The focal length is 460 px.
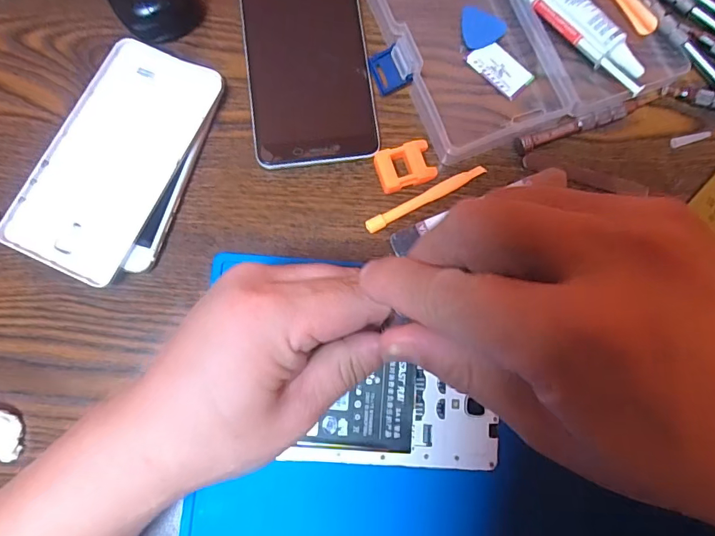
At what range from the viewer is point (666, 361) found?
106 millimetres

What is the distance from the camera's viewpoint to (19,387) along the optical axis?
0.855ft

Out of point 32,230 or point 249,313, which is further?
point 32,230

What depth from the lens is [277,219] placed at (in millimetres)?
285

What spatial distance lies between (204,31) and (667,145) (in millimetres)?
312

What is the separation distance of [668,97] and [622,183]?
0.072m

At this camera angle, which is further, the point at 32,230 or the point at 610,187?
the point at 610,187

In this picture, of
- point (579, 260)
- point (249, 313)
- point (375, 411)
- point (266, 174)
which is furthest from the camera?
point (266, 174)

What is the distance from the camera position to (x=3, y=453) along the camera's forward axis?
24.7cm

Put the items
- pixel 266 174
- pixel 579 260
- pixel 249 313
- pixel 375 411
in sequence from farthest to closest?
pixel 266 174
pixel 375 411
pixel 249 313
pixel 579 260

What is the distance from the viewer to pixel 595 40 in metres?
0.293

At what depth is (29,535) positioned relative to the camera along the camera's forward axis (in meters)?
0.178

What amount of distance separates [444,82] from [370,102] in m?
0.051

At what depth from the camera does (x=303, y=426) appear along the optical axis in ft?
0.635

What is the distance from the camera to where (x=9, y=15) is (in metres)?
0.302

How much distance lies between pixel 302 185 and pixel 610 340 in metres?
0.214

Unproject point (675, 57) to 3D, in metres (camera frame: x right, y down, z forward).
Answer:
(0.213, -0.141, 0.312)

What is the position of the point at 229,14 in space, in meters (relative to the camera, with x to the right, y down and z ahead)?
(-0.085, -0.168, 0.305)

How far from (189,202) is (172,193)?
0.038 feet

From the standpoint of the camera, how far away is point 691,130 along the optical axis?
0.305 meters

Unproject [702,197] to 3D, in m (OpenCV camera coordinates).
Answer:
(0.218, -0.045, 0.294)

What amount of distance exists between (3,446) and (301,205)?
0.211 m
